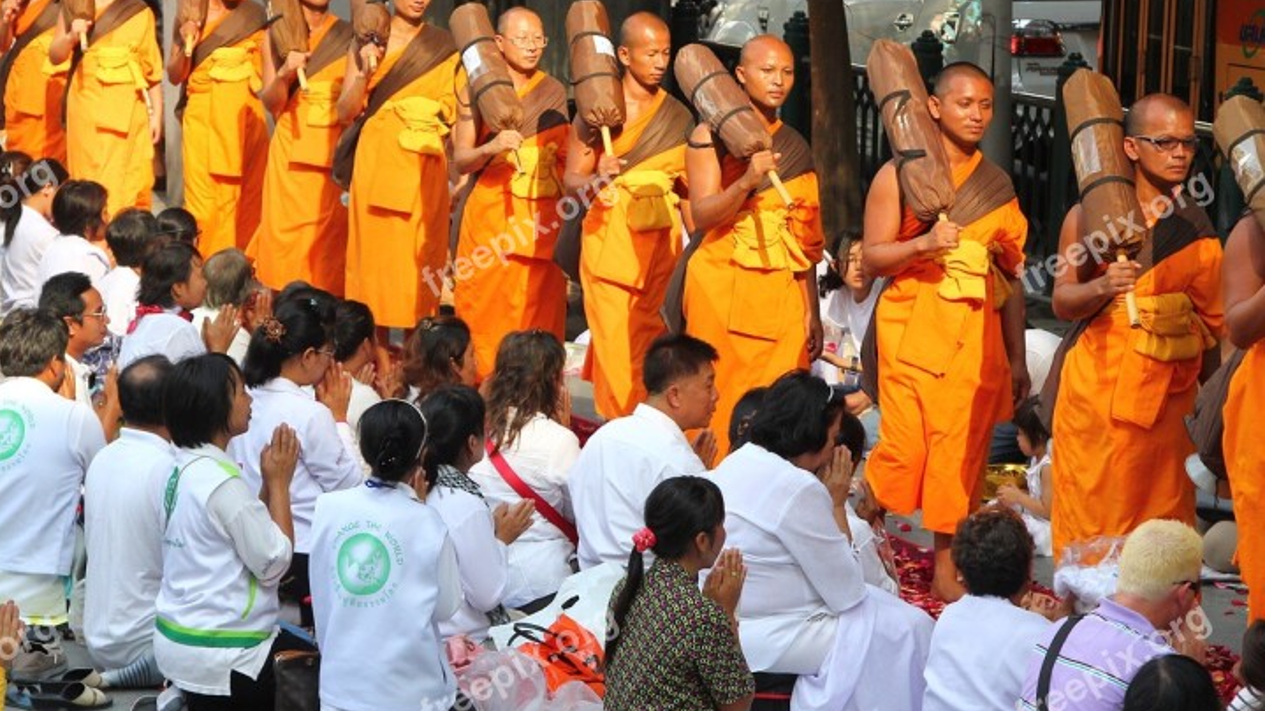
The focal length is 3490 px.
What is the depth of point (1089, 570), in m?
10.095
